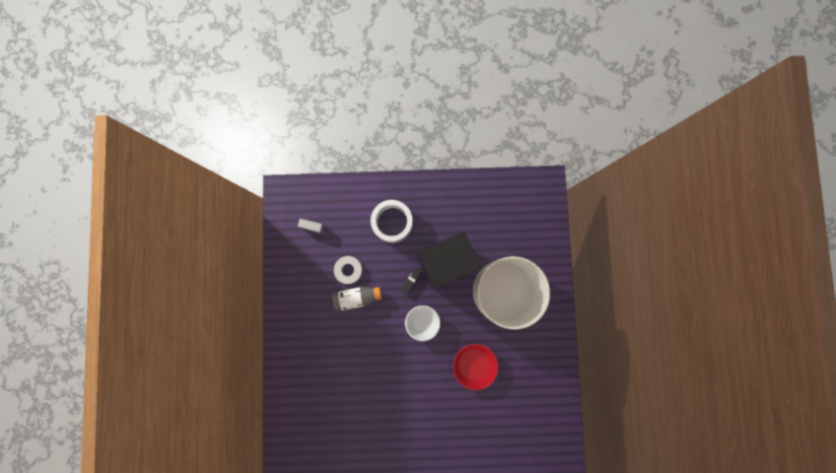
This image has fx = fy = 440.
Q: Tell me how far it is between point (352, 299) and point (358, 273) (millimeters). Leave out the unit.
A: 67
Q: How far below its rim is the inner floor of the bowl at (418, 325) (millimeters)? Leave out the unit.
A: 34
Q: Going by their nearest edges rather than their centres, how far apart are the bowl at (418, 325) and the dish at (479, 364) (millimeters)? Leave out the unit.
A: 69
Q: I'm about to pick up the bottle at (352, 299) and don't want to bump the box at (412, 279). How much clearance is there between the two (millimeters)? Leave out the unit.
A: 46
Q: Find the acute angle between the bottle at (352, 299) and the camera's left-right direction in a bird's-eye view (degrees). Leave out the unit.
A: 11
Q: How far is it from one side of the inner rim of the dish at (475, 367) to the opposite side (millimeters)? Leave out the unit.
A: 102
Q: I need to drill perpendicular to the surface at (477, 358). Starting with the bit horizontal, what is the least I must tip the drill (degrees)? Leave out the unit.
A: 90
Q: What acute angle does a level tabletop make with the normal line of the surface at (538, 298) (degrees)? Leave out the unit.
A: 2
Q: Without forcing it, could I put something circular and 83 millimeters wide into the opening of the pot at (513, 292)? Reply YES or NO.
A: YES
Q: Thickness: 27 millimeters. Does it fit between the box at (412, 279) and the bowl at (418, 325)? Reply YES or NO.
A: YES
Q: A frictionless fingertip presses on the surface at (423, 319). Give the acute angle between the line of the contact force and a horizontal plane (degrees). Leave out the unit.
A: 89
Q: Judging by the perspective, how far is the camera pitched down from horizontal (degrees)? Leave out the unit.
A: 84
